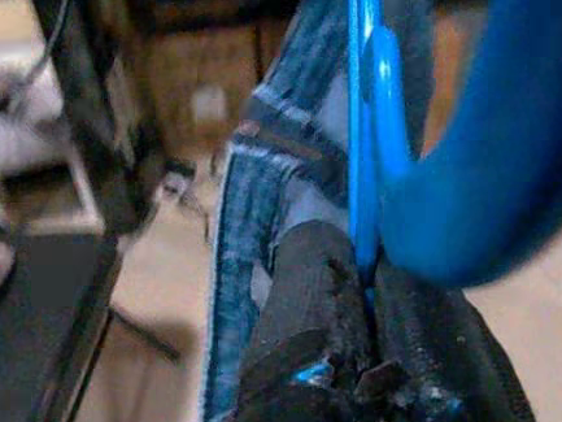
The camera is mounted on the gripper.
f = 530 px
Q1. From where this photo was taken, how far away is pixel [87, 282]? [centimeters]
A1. Around 84.7cm

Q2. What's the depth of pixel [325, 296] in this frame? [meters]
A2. Around 0.073m

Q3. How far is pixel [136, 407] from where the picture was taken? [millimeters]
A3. Around 986mm

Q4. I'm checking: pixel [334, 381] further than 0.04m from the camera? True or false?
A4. True

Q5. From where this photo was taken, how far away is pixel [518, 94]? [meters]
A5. Around 0.078m

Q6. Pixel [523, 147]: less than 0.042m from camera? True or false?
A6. False

